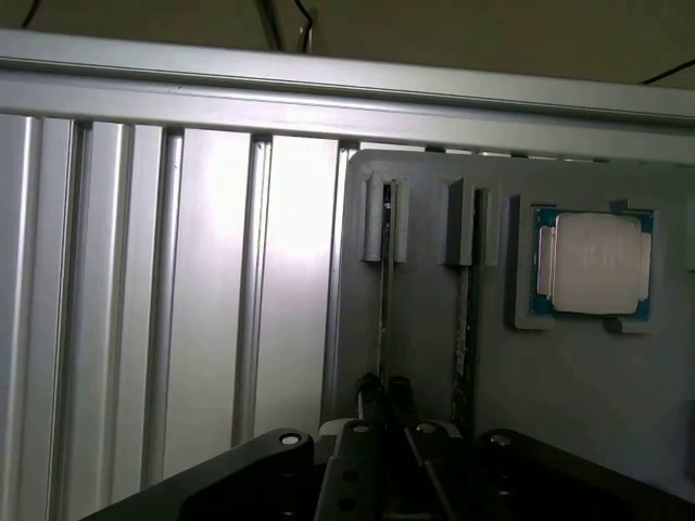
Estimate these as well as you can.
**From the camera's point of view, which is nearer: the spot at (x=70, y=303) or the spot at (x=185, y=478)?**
The spot at (x=185, y=478).

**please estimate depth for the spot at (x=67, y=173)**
19 cm.

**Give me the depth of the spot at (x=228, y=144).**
19 cm.

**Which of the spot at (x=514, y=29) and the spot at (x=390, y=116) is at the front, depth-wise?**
The spot at (x=390, y=116).

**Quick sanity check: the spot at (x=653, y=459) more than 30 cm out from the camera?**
No.

